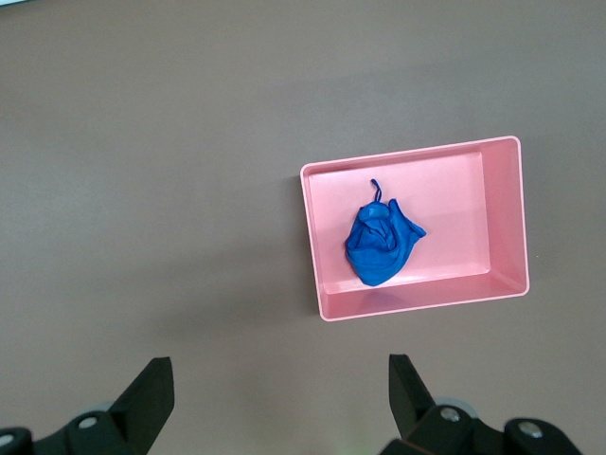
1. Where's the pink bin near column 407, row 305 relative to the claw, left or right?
right
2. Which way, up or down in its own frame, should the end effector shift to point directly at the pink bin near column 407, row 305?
down
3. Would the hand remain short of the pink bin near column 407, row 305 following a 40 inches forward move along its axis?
no
